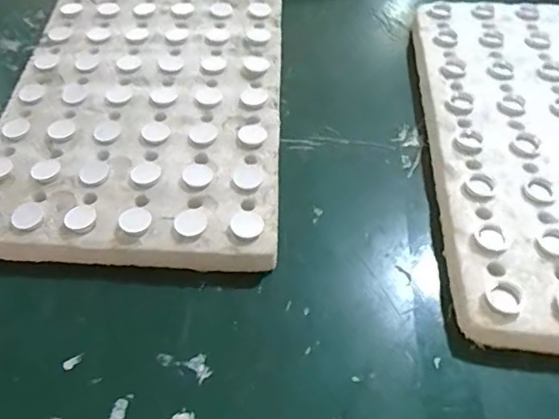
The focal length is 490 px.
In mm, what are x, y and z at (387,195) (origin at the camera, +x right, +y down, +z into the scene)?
(128, -16, 621)

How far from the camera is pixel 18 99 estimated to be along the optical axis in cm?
64.4

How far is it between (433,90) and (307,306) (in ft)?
1.19

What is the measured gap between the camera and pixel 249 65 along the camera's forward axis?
71.1cm

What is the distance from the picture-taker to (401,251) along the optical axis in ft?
1.86

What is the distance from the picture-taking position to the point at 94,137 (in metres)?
0.60

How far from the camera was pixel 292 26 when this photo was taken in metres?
0.84

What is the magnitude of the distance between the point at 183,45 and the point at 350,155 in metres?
0.30

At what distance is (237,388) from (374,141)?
37.7 cm

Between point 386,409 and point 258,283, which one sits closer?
point 386,409

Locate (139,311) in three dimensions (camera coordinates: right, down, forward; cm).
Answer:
(-14.9, 10.9, 50.3)

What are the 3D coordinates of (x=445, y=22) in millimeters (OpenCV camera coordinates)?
(243, -279, 787)

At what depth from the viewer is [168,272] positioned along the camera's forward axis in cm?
53.1

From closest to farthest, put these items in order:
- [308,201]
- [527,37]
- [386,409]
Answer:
1. [386,409]
2. [308,201]
3. [527,37]

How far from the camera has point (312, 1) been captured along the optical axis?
2.984 ft

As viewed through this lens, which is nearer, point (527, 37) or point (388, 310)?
point (388, 310)

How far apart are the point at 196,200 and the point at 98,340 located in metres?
0.19

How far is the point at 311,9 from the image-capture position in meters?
0.90

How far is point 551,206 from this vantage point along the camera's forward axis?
0.57 m

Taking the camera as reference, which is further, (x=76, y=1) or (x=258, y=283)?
(x=76, y=1)

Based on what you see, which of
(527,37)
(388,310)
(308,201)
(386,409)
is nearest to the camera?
(386,409)

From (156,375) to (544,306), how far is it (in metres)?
0.37

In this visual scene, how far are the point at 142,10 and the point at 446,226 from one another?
0.58 metres
